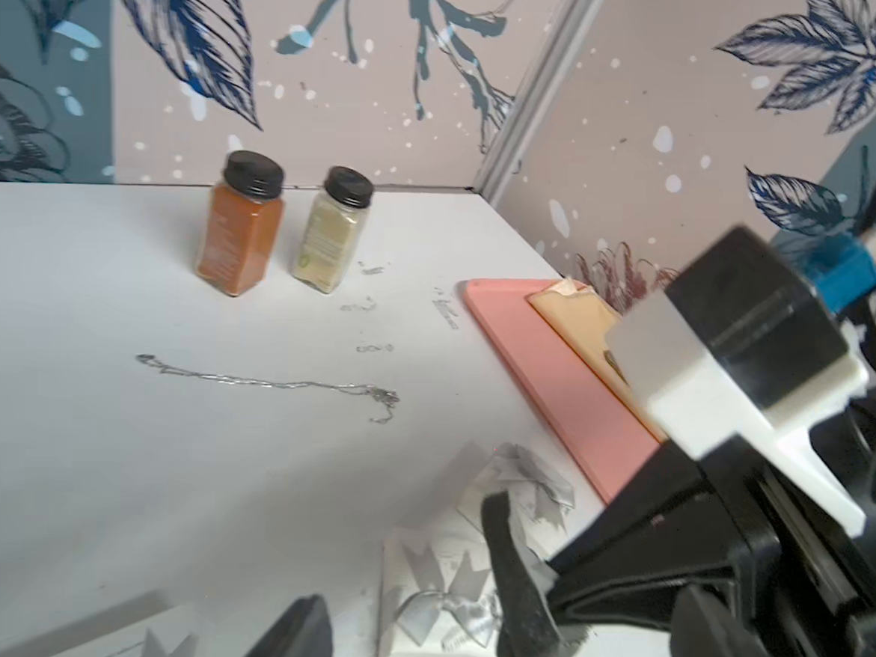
left or right of the jaws: the orange spice jar at (246, 205)
a) left
b) right
a)

Measure how far the silver bow at (476, 613) is from the gripper's fingertips.
a) 24.8 centimetres
b) 12.2 centimetres
c) 17.4 centimetres
a)

Forward gap along the gripper's axis between gripper tips and the orange spice jar at (246, 205)?
a) 8.3 centimetres
b) 20.5 centimetres
c) 13.0 centimetres
d) 32.3 centimetres
d)

How far ahead, along the approach direction, is the pale spice jar at (341, 205) from the gripper fingers?
a) 68.0 centimetres
b) 38.0 centimetres
c) 11.9 centimetres
d) 21.3 centimetres
b)

